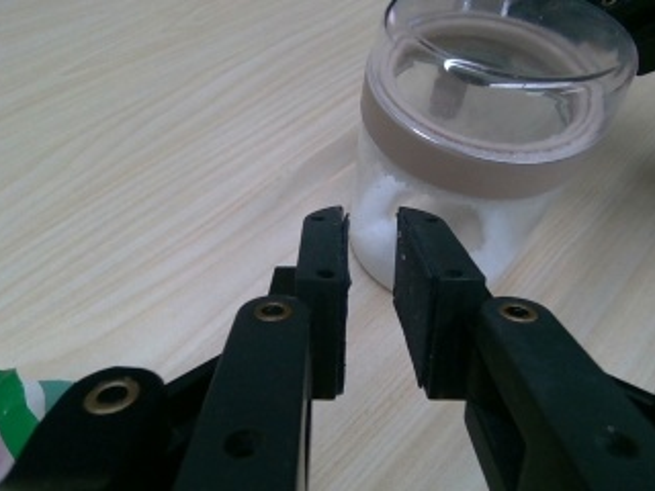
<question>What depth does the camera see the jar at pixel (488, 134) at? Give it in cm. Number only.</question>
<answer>12.7</answer>
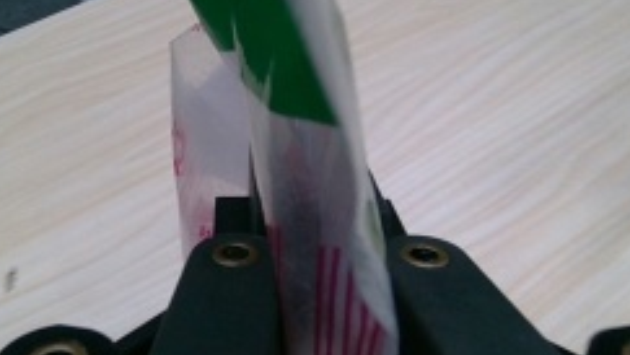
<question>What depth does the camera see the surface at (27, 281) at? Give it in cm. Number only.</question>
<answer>31.1</answer>
